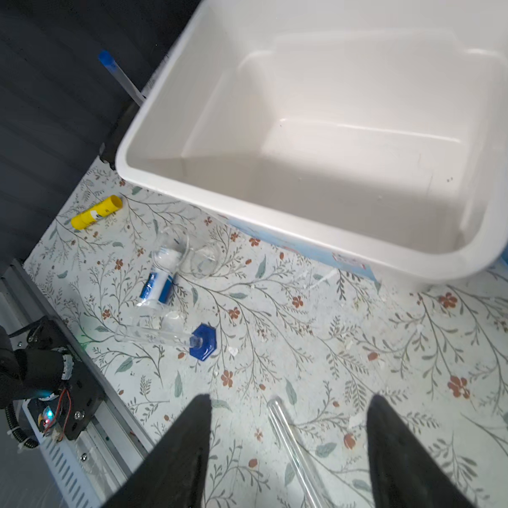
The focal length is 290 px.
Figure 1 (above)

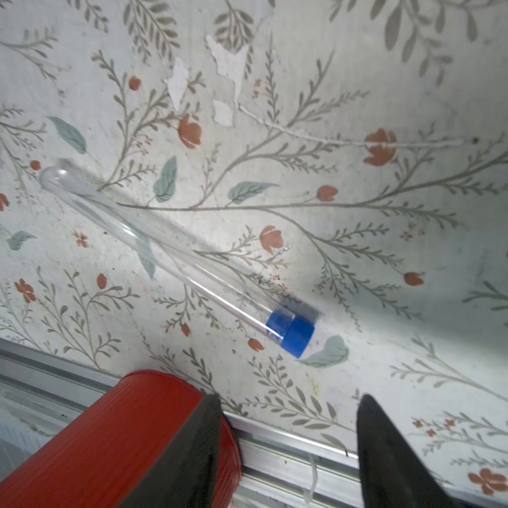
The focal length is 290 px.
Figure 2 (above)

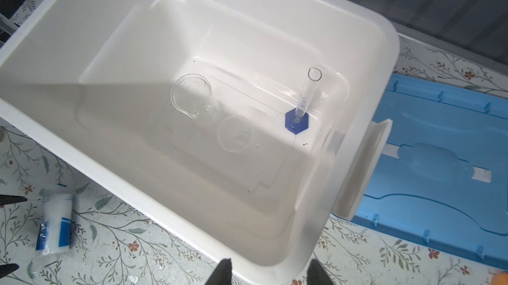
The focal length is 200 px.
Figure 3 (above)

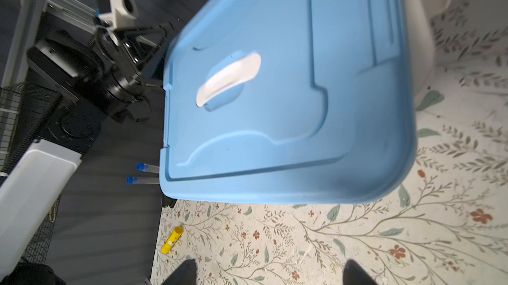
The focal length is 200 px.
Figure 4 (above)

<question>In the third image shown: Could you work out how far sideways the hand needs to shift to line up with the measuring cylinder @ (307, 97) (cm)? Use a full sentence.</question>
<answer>To line the gripper up with the measuring cylinder @ (307, 97), it needs to move 5.0 centimetres to the right.</answer>
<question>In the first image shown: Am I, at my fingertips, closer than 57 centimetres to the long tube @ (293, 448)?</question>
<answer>Yes</answer>
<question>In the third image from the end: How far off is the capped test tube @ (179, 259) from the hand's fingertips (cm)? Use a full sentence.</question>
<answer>The gap between the jaw tips and the capped test tube @ (179, 259) is about 8.6 centimetres.</answer>
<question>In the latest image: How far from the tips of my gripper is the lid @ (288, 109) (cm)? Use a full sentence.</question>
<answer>The separation between the fingertips and the lid @ (288, 109) measures 10.4 centimetres.</answer>
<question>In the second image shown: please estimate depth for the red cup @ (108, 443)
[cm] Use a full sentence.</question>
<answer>The red cup @ (108, 443) sits 14.2 centimetres from the camera.</answer>
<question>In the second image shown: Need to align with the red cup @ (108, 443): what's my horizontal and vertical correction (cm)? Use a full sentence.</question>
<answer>For a straight-on approach to the red cup @ (108, 443), shift the end effector 8.9 centimetres to the left and 5.8 centimetres down.</answer>
